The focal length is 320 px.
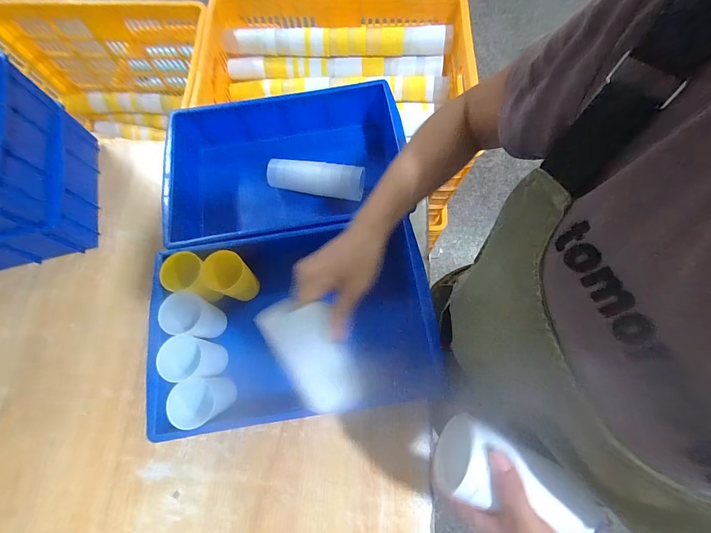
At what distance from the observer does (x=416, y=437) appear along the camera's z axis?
0.500 meters

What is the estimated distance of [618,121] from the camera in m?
0.184

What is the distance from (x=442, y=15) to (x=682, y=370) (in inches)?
36.28

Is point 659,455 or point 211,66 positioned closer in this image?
point 659,455

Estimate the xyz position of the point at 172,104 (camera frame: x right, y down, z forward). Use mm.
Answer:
(-605, -534, 1069)

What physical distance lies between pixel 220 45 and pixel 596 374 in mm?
999

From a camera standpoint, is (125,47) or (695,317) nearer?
(695,317)

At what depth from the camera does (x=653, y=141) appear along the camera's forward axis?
0.564 feet

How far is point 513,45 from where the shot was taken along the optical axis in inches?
62.30

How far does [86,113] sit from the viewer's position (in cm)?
100.6

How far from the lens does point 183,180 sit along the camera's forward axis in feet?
1.840

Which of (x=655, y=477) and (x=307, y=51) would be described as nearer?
(x=655, y=477)

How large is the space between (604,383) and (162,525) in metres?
0.598

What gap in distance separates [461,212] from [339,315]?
4.106 feet

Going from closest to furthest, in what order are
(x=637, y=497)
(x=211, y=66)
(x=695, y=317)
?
(x=695, y=317), (x=637, y=497), (x=211, y=66)

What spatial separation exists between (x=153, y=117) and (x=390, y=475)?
123.4cm

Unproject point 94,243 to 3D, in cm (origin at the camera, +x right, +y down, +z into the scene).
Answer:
(-48.9, -4.3, 60.6)

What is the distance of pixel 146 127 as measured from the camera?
1050 millimetres

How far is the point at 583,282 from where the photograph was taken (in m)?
0.211

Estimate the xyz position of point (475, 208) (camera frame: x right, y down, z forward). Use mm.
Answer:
(529, -255, 1424)

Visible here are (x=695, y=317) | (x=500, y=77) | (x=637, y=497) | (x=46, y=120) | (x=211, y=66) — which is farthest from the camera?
(x=211, y=66)

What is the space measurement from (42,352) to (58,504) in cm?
23.7

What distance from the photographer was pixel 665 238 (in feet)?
0.558
